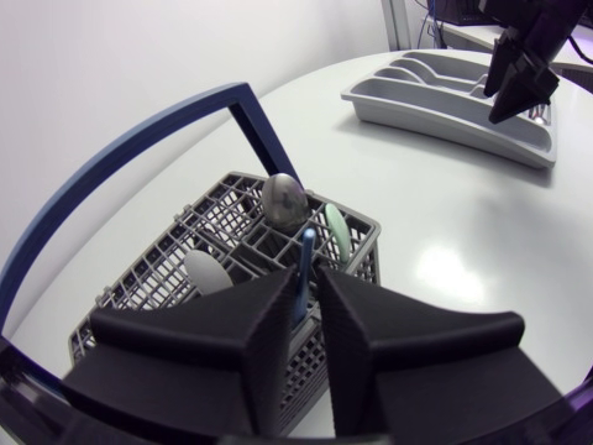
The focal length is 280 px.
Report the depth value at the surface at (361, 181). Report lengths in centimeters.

About 36.1 centimeters from the camera.

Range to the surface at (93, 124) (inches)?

16.8 inches.

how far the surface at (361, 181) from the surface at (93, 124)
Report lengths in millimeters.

~518 millimeters

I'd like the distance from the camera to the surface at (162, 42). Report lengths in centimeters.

Roughly 46.0 centimeters from the viewpoint.

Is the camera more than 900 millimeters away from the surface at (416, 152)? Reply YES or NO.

NO

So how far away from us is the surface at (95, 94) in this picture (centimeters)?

Somewhere near 40.6 centimeters.

